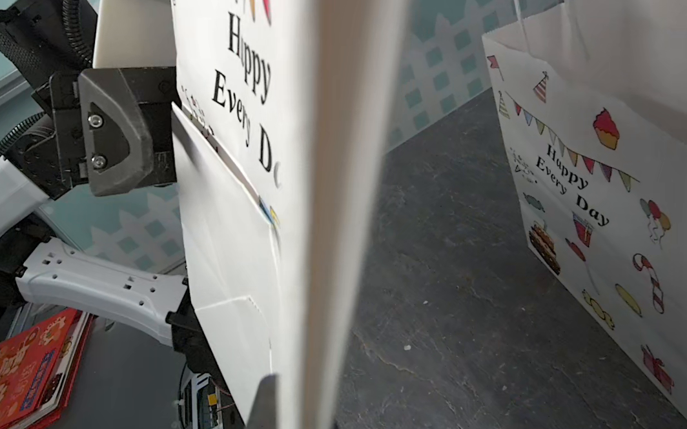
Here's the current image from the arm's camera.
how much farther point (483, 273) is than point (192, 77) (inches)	16.3
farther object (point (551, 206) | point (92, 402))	point (92, 402)
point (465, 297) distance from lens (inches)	21.8
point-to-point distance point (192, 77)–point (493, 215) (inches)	21.1
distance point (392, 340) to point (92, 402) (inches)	19.0
